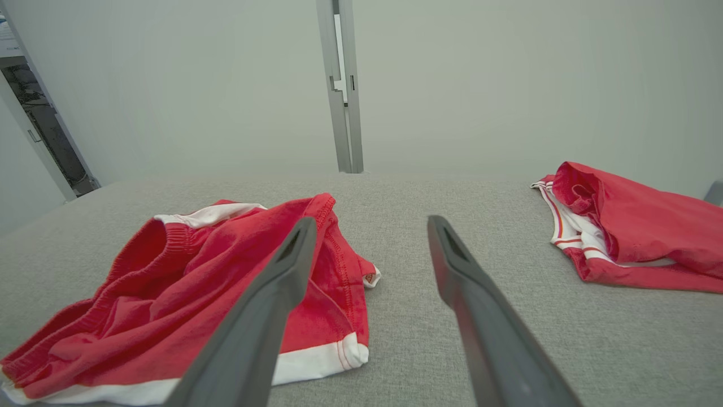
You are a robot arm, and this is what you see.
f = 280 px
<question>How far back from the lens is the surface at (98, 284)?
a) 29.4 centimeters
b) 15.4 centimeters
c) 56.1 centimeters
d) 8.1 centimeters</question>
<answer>a</answer>
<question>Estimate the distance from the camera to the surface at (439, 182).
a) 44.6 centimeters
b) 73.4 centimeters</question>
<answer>a</answer>
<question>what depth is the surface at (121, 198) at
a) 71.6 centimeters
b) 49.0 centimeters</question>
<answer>b</answer>
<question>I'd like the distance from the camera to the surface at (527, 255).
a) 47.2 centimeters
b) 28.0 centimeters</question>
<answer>b</answer>
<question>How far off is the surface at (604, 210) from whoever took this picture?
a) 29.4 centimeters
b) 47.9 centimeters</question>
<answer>a</answer>
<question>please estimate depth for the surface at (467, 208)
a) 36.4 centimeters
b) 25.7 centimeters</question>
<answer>a</answer>
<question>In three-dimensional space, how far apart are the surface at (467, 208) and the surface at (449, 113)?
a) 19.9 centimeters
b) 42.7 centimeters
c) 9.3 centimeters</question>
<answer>b</answer>
